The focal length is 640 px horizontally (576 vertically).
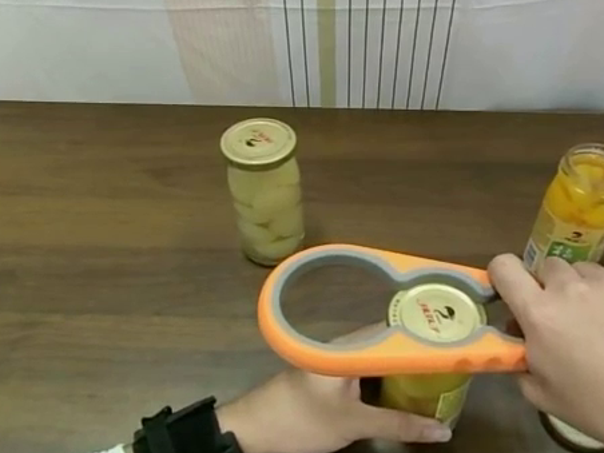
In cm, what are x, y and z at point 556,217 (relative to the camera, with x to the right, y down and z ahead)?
(18.8, -0.8, 46.3)

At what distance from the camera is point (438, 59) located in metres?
0.633

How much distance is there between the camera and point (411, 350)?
334mm

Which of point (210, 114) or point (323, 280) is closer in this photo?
point (323, 280)

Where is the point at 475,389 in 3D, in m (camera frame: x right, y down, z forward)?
(0.131, 0.135, 0.487)

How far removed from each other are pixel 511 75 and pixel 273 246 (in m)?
0.341

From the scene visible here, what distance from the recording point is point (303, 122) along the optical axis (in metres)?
0.697

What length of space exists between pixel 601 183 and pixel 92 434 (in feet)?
1.323

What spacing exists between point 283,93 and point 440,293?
0.395 metres

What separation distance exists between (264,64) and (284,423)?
40.9cm

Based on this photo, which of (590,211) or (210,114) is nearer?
(590,211)

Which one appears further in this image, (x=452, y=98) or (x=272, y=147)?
(x=452, y=98)

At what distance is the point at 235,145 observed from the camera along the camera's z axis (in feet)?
1.512

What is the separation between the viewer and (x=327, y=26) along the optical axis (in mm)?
604

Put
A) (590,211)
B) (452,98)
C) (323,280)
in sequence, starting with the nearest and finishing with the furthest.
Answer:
(590,211) → (323,280) → (452,98)

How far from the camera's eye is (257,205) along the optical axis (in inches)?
19.55

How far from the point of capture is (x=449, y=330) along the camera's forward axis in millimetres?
352

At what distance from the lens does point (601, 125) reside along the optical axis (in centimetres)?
68.0

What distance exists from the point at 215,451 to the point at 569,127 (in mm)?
519

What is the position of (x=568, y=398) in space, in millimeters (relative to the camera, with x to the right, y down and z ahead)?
(129, 91, 312)

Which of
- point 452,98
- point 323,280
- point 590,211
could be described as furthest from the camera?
point 452,98

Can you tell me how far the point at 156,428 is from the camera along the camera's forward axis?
389mm

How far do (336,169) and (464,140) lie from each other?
143 mm
